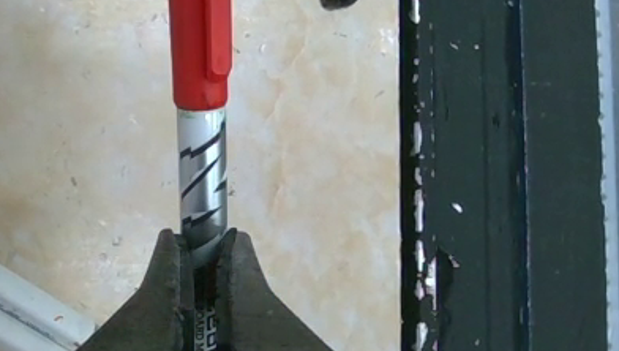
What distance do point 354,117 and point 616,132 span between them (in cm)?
16.0

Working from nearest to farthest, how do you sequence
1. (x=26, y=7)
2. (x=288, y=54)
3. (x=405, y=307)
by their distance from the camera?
(x=26, y=7) → (x=288, y=54) → (x=405, y=307)

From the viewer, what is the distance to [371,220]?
31.7cm

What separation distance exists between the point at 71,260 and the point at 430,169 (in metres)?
0.171

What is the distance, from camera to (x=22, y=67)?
0.798ft

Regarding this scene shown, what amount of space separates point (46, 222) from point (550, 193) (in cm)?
24.8

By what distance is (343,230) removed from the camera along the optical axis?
1.014ft

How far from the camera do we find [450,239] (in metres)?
0.336

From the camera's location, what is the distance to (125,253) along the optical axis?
0.259 meters

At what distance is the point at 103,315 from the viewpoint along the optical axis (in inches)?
9.99

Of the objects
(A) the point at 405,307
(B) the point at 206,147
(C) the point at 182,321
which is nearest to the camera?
(C) the point at 182,321

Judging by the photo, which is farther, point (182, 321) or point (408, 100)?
point (408, 100)

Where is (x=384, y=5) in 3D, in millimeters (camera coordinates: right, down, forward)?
(34, -80, 327)

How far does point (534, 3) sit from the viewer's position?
367 mm

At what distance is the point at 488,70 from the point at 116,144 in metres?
0.192

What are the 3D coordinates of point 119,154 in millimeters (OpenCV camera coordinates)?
(-75, -8, 260)

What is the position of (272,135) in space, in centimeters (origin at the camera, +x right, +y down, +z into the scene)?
(-1.7, -1.7, 29.4)

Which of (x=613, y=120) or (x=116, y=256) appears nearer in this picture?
(x=116, y=256)

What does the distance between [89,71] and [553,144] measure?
0.776ft

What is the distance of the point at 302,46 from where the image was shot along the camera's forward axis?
30.4 cm

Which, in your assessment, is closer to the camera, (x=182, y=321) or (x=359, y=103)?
(x=182, y=321)

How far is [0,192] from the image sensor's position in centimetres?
23.7

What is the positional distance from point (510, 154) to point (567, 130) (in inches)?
1.52
